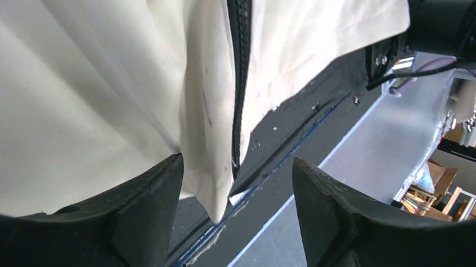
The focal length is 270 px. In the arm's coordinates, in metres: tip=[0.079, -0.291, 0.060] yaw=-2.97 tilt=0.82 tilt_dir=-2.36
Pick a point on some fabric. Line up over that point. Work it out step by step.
Fabric: at (107, 64)
Going straight down, the gripper lands at: (211, 147)
Gap right in the image ~ -0.045 m
Gap up in the image ~ 0.055 m
Image right, in the arm's axes = (cos(yaw), sin(yaw)) = (cos(-2.97), sin(-2.97)) = (-0.985, -0.171)
Image up, in the arm's axes = (-sin(yaw), cos(yaw)) = (0.171, -0.985)
Move = gap right * image right + gap up * image up = -0.045 * (-0.985, -0.171) + 0.055 * (0.171, -0.985) = (0.054, -0.046) m
Target = tip + move = (0.079, -0.291) + (0.054, -0.046) = (0.133, -0.337) m
Length of the move = sqrt(0.054**2 + (-0.046)**2) = 0.071 m
Lined up before moving (within 0.02 m)? 0.071 >= 0.02, so no
